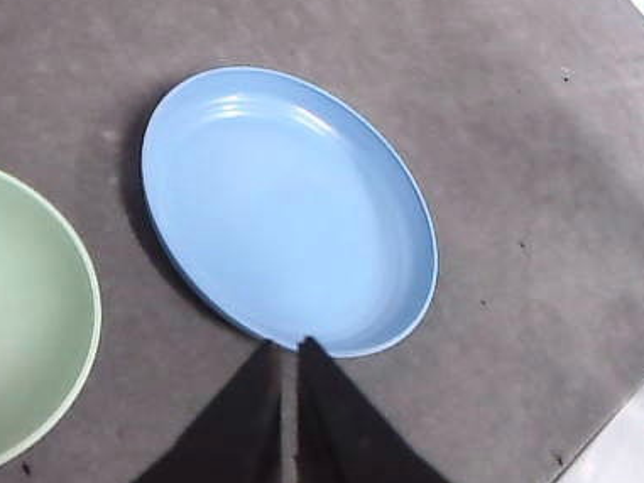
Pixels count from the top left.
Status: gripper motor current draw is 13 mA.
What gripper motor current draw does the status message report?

The status message reports a gripper motor current draw of 13 mA.

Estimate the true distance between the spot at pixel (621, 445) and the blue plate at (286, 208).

27.4 cm

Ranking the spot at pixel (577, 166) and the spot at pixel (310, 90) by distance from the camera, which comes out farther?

the spot at pixel (577, 166)

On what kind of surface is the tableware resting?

The tableware is resting on a dark grey, flat surface.

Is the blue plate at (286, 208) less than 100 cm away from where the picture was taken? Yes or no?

yes

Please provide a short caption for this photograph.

Tableware on a grey surface

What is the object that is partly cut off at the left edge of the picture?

A pale green dish

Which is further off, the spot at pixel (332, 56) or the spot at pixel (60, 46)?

the spot at pixel (332, 56)

